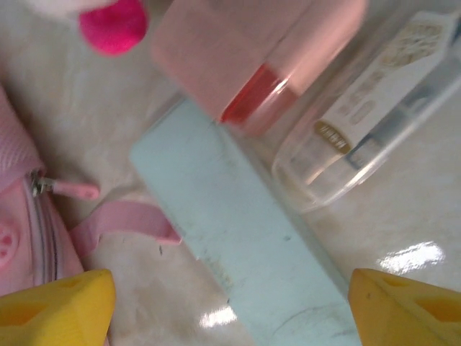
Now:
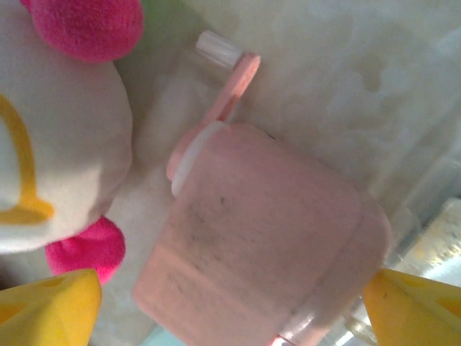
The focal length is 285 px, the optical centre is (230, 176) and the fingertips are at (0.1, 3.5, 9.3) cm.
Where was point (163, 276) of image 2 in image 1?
[182, 18]
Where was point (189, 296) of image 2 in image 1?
[200, 33]
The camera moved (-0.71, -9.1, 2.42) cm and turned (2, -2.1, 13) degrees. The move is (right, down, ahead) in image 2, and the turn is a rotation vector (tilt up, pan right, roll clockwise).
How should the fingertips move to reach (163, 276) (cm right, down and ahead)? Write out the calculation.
Match in image 1: (182, 18)
Lens distortion: small
Without the rotation = (182, 18) rotated by (-2, 2.1, -13) degrees = (161, 45)
Parallax in y = 45 - 276 = -231 px
Pixels from centre = 45 - 176 = -131 px
Depth = (focal length * move down - pixels from centre * move ahead) / parallax = (285 * (-9.1) - (-131) * 2.42) / (-231) = (-2593.5 - (-317.02)) / (-231) = -2276.48 / (-231) = 9.9 cm
Right of the camera = (x - centre x) * depth / focal length = (163 - 230) * 9.9 / 285 = -2.3 cm
Down from the camera = (y - centre y) * depth / focal length = (276 - 176) * 9.9 / 285 = 3.5 cm
Offset = (right, down, depth) - fingertips = (-2.3, 3.5, 9.9) - (0.1, 3.5, 9.3) = (-2.4, 0.0, 0.6) cm
Would closing now pinch that exact spot? maybe
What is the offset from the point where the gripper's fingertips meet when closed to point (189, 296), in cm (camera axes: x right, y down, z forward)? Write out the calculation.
Match in image 1: (200, 33)
Lens distortion: small
Without the rotation = (200, 33) rotated by (-2, 2.1, -13) degrees = (181, 55)
Parallax in y = 55 - 296 = -241 px
Pixels from centre = 55 - 176 = -121 px
Depth = (focal length * move down - pixels from centre * move ahead) / parallax = (285 * (-9.1) - (-121) * 2.42) / (-241) = (-2593.5 - (-292.82)) / (-241) = -2300.68 / (-241) = 9.5 cm
Right of the camera = (x - centre x) * depth / focal length = (189 - 230) * 9.5 / 285 = -1.4 cm
Down from the camera = (y - centre y) * depth / focal length = (296 - 176) * 9.5 / 285 = 4.0 cm
Offset = (right, down, depth) - fingertips = (-1.4, 4.0, 9.5) - (0.1, 3.5, 9.3) = (-1.5, 0.5, 0.2) cm
Would closing now pinch that exact spot? yes
